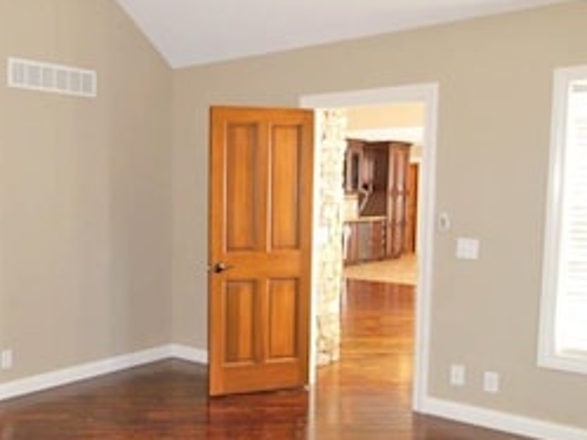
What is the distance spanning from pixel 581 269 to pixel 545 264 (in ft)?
0.64

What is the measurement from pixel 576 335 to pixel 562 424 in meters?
0.56

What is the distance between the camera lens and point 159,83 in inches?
243

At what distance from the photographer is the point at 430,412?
5.11 metres

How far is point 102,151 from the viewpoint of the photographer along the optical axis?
555 centimetres

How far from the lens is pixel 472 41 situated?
4.99m

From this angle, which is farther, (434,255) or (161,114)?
(161,114)

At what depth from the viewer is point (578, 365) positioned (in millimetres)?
4666

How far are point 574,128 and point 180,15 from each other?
2.89 m

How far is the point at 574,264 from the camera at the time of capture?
15.6ft

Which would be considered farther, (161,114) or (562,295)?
(161,114)

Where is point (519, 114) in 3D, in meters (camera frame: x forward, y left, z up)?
(4.83, -1.33, 0.64)

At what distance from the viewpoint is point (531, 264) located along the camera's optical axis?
4793 mm

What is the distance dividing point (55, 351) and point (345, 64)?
310 centimetres

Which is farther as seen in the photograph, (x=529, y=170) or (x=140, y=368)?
(x=140, y=368)

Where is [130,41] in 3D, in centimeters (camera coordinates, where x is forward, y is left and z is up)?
(584, 139, 150)

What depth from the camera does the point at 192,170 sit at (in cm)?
620

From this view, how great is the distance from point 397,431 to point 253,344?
4.07 feet

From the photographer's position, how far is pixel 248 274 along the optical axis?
5.30 meters

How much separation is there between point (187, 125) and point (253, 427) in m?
2.86

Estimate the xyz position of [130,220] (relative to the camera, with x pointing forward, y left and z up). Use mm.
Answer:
(5847, 1404, -1)
